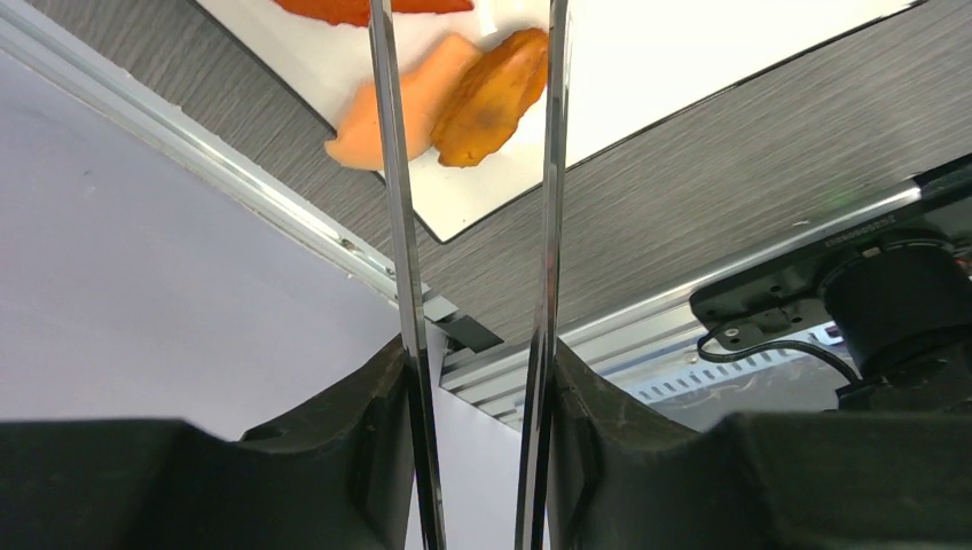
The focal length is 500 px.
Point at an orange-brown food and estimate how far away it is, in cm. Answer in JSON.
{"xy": [501, 85], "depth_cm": 19.3}
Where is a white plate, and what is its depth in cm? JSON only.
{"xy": [663, 50], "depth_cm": 19.1}
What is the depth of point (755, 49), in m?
0.183
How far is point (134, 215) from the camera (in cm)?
28.8
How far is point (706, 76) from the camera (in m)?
0.194
